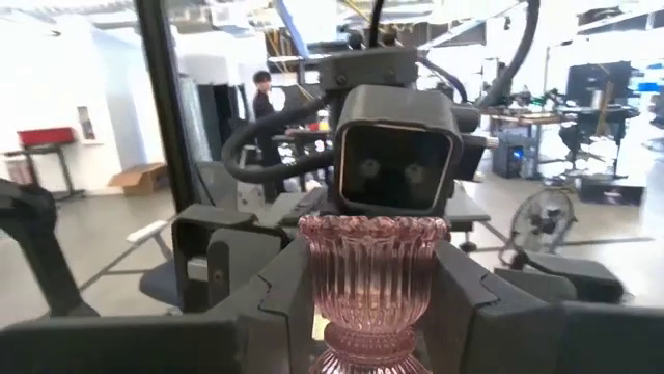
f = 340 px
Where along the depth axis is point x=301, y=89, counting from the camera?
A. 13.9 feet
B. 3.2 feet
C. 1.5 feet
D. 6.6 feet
A. 13.9 feet
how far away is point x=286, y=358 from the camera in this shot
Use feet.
0.2 feet
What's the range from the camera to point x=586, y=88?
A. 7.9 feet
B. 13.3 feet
B. 13.3 feet
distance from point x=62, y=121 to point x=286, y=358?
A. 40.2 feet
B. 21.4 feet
B. 21.4 feet
